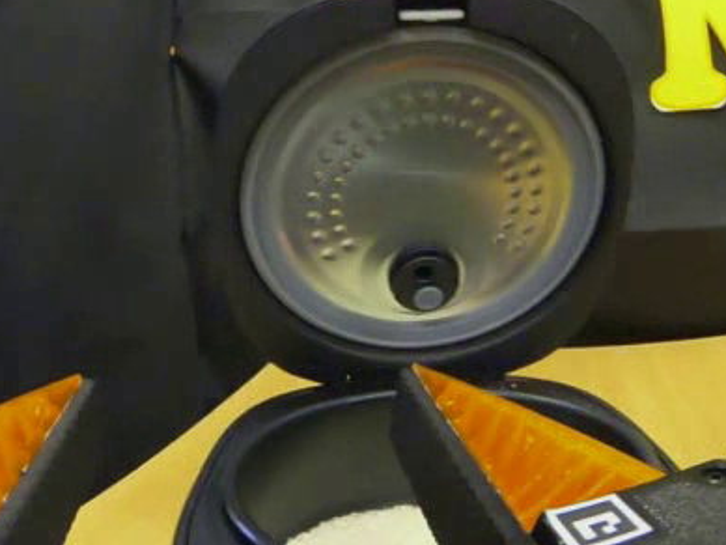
In the comparison between pixel (99, 111) and pixel (723, 62), the closer to the camera is pixel (723, 62).
The depth of pixel (256, 223) is 31.6 cm.
The estimated depth of pixel (157, 139) from the camera is 94.3 cm.
Measured from the camera, pixel (17, 2) is 67.1 cm away.
